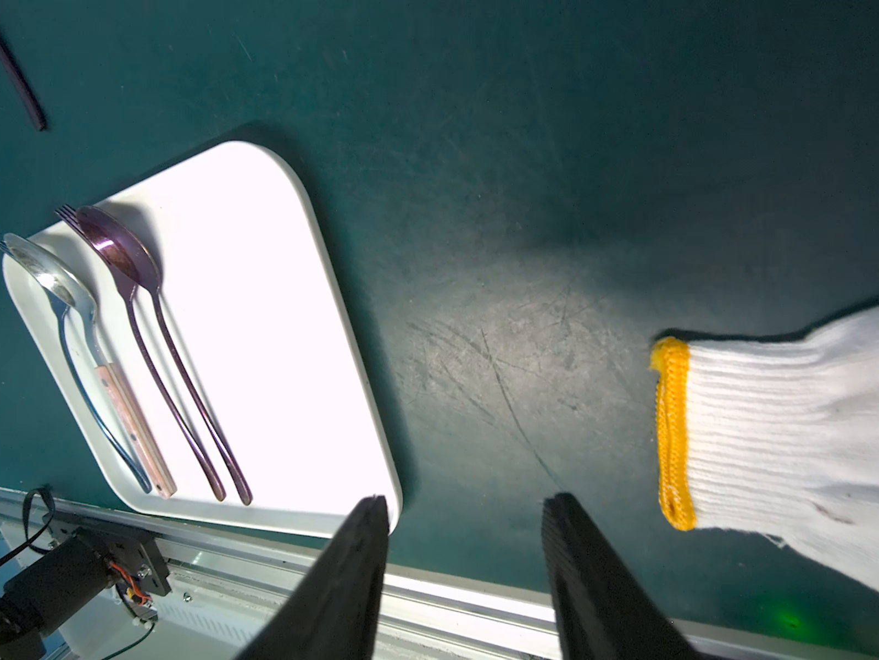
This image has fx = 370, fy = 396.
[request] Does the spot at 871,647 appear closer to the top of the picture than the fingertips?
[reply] No.
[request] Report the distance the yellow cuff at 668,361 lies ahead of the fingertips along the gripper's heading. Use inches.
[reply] Approx. 2 in.
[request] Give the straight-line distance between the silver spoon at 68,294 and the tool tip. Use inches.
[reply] 13 in from the fingertips.
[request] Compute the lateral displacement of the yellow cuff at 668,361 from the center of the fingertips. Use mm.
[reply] It's 76 mm to the right.
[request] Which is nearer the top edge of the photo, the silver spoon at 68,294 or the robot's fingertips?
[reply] The silver spoon at 68,294 is closer to the top edge than the robot's fingertips.
